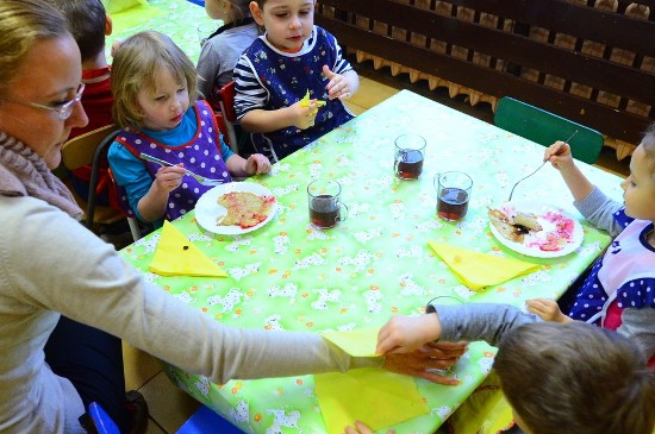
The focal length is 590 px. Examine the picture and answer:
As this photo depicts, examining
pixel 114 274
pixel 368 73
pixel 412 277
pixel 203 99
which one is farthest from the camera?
pixel 368 73

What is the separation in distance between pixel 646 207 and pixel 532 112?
2.63 ft

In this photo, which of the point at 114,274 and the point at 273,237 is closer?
the point at 114,274

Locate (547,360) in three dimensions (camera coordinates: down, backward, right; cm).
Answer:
(24, -100, 36)

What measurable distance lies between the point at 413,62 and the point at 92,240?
308 cm

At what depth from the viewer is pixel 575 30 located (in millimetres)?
3036

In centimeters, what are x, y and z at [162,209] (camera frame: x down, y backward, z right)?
(-2, -186, -52)

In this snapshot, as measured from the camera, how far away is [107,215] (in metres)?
2.24

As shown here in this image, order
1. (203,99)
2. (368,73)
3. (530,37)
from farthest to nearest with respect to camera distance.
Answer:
(368,73), (530,37), (203,99)

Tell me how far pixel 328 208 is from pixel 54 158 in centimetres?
70

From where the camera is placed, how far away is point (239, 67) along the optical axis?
2163 millimetres

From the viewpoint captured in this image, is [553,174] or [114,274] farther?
[553,174]

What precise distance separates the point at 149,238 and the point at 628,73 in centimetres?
252

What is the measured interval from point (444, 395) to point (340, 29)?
325 centimetres

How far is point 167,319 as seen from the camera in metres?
1.10

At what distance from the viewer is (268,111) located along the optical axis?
2.20m

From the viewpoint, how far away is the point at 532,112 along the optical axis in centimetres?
214

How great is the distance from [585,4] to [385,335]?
8.11 feet

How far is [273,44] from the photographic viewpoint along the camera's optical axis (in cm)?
218

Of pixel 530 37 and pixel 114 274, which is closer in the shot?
pixel 114 274

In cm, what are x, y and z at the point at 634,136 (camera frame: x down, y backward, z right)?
(-42, -314, 158)

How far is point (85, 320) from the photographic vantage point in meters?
1.07

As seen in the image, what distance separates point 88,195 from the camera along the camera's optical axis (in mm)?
2120
